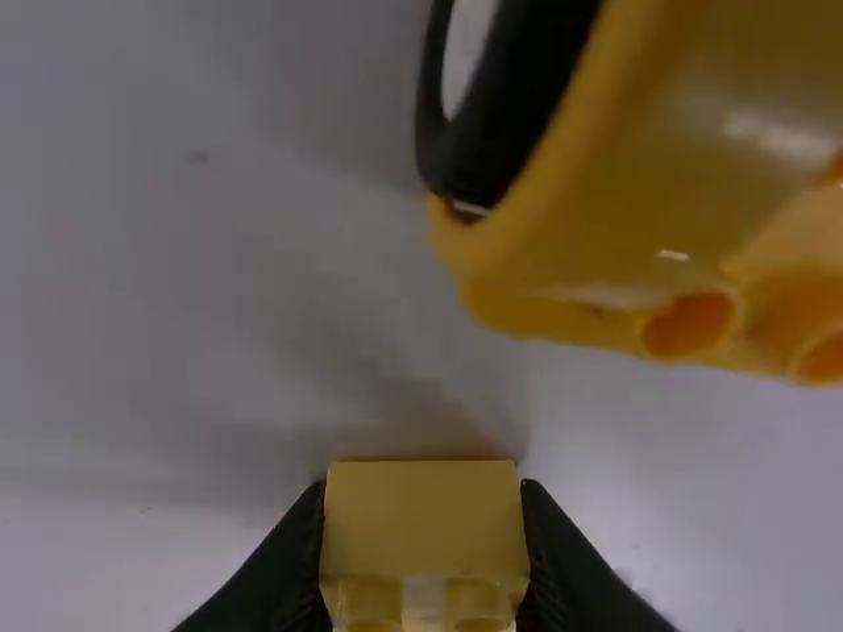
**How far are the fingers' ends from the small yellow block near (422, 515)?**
1.5 cm

